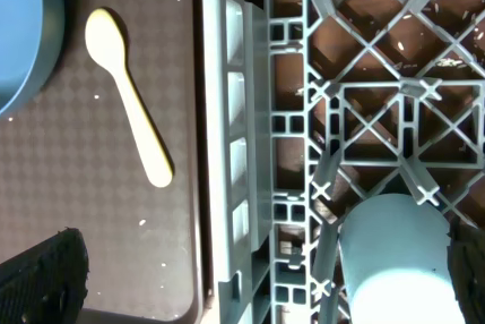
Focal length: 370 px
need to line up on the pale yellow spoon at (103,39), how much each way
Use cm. 13.5 centimetres left, then 0.8 centimetres up
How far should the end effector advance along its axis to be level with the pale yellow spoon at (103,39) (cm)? roughly 23.9 centimetres
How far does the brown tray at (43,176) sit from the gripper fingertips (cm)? roughly 32.8 centimetres
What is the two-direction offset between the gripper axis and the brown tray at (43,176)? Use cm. 20.9 centimetres left, then 11.9 centimetres down
